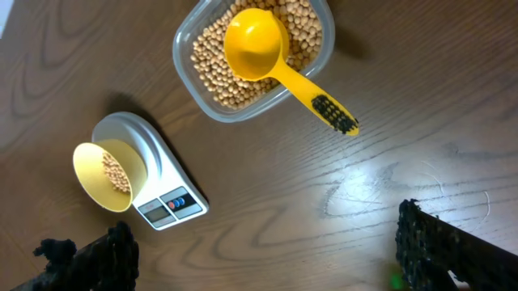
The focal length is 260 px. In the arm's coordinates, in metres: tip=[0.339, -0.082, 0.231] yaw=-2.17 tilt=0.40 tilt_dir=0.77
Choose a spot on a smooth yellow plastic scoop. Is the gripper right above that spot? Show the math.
Smooth yellow plastic scoop: pixel (256, 44)
Where the gripper would land: (327, 127)
Gap right in the image ≈ -0.078 m
Gap up in the image ≈ 0.069 m
Image right, in the arm's axes = (cos(yaw), sin(yaw)) = (cos(-2.17), sin(-2.17)) = (-0.564, -0.826)
Image up, in the arm's axes = (-sin(yaw), cos(yaw)) = (0.826, -0.564)
Move = gap right × image right + gap up × image up = -0.078 × (-0.564, -0.826) + 0.069 × (0.826, -0.564) = (0.101, 0.026) m
Target = tip + move = (0.339, -0.082) + (0.101, 0.026) = (0.440, -0.056) m
Distance to move = √(0.101² + 0.026²) = 0.104 m
Lined up (within 0.02 m)? 0.104 ≥ 0.02, so no
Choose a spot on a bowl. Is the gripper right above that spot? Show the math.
Bowl: pixel (116, 200)
Where the gripper would land: (327, 127)
Gap right in the image ≈ -0.328 m
Gap up in the image ≈ -0.171 m
Image right, in the arm's axes = (cos(yaw), sin(yaw)) = (cos(-2.17), sin(-2.17)) = (-0.564, -0.826)
Image up, in the arm's axes = (-sin(yaw), cos(yaw)) = (0.826, -0.564)
Move = gap right × image right + gap up × image up = -0.328 × (-0.564, -0.826) + (-0.171) × (0.826, -0.564) = (0.044, 0.367) m
Target = tip + move = (0.339, -0.082) + (0.044, 0.367) = (0.383, 0.285) m
Distance to move = √(0.044² + 0.367²) = 0.370 m
Lined up (within 0.02 m)? 0.370 ≥ 0.02, so no
